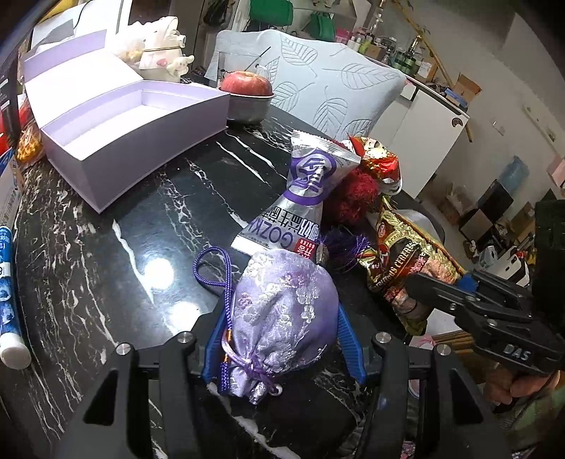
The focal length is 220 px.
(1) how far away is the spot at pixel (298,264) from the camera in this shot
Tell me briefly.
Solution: The spot at pixel (298,264) sits about 9.2 centimeters away.
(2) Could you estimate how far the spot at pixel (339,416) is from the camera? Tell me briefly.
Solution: Looks like 9.3 centimeters.
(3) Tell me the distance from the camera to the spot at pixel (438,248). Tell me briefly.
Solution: The depth is 12.4 centimeters.
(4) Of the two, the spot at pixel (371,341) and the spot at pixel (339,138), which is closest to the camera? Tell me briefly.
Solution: Pretty sure it's the spot at pixel (371,341).
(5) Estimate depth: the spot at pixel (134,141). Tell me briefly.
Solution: Estimated at 13.7 centimeters.
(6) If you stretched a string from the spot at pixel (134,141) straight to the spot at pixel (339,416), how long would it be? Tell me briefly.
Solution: Looks like 24.7 centimeters.
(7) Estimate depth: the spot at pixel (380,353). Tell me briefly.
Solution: 6.7 centimeters.
